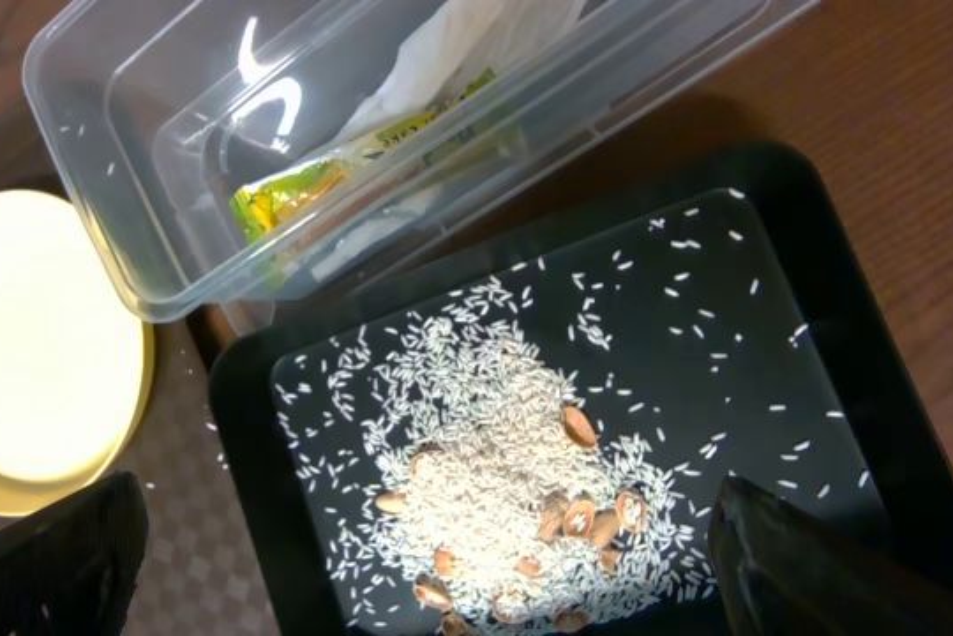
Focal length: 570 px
toward the black tray at pixel (765,170), the camera-relative depth direction for the yellow plate at pixel (20,343): closer
The correct sideways move for the gripper to line up with the yellow plate at pixel (20,343) is to the left.
The black tray at pixel (765,170), when compared with the yellow plate at pixel (20,343) in the photo, sits on the right.
